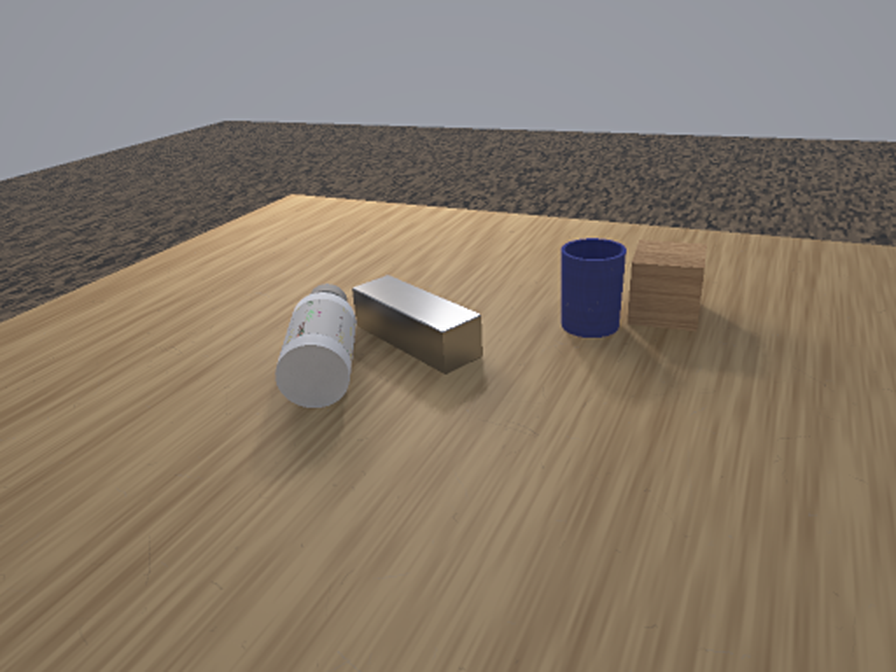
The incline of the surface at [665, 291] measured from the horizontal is 90 deg.
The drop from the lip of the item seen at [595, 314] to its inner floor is 5 centimeters.
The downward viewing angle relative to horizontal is 28 deg.
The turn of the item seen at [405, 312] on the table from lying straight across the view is 49 deg.
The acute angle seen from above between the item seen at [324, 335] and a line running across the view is 86 deg.
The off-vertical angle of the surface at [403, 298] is 90 deg.
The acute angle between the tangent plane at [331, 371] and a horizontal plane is 90 deg.
